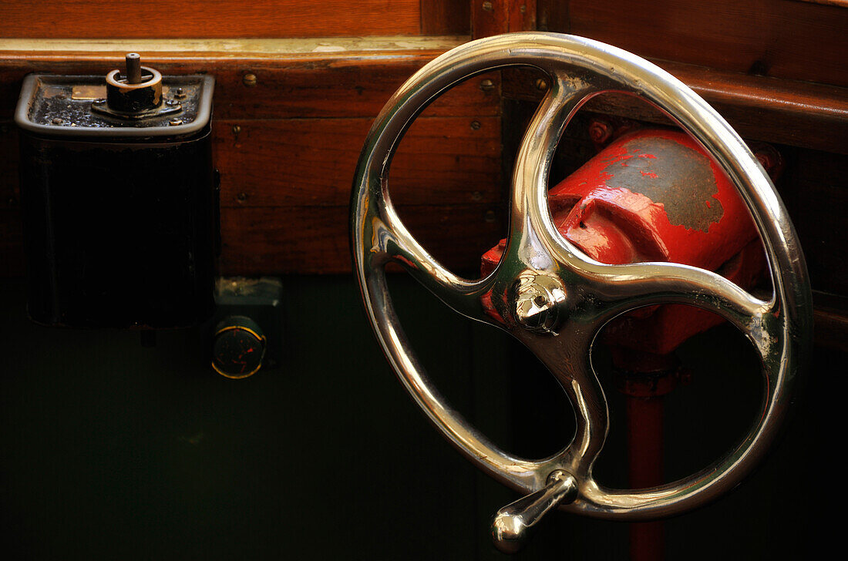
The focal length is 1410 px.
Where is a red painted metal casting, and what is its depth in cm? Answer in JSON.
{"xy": [656, 226], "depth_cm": 104.4}
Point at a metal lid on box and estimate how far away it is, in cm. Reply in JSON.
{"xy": [116, 103], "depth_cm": 119.8}
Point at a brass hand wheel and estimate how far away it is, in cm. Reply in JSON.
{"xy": [576, 282], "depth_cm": 97.9}
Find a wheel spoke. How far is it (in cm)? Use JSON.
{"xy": [577, 391], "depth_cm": 101.7}
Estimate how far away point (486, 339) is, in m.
1.465
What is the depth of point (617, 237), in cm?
103.7
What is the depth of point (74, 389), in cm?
146.4
